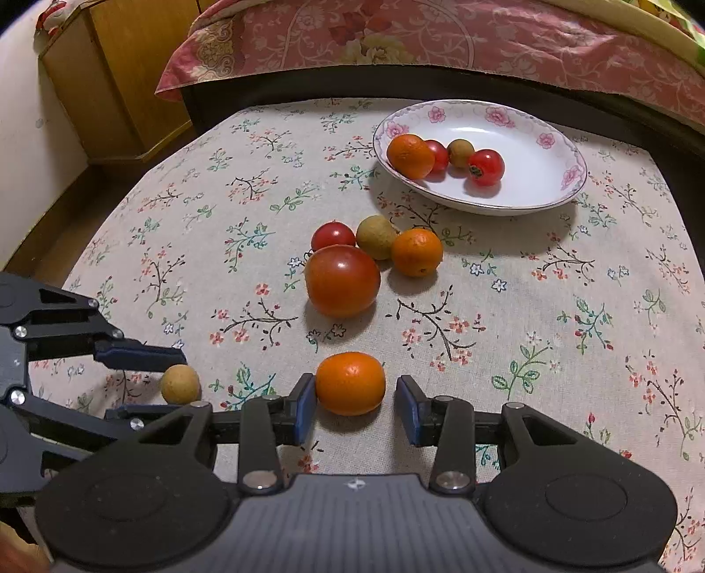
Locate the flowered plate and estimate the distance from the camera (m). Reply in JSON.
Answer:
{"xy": [550, 176], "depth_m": 0.224}

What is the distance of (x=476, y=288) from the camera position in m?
0.191

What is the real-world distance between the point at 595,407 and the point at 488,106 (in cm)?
28.4

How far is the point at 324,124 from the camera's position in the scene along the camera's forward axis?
33.2cm

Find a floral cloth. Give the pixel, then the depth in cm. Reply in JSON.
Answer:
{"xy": [550, 331], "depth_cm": 16.7}

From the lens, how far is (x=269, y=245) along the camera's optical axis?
0.765 feet

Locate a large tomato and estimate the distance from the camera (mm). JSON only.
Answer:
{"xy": [343, 280], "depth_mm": 166}

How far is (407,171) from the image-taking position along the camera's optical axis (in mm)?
214

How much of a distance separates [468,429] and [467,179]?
21.7 cm

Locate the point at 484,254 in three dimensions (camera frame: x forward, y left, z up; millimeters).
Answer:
(201, -83, 33)

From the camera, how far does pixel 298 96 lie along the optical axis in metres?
0.378

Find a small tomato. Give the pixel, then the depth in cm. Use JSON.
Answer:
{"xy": [333, 235], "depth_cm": 20.0}

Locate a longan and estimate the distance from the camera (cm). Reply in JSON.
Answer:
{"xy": [377, 236], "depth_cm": 19.5}

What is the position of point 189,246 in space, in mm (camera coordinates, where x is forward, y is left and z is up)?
(246, 139, 50)

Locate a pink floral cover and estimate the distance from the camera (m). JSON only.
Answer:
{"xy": [440, 35], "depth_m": 0.260}

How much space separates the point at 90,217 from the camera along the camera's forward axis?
786 mm

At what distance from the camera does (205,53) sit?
34.9cm

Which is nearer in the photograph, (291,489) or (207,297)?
(291,489)

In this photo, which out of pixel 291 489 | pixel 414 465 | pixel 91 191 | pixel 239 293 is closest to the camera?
pixel 291 489

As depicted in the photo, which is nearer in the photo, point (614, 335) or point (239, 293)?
point (614, 335)

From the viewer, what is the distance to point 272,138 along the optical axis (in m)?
0.330

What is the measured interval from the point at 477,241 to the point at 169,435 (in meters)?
0.203

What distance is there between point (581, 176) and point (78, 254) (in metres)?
1.093
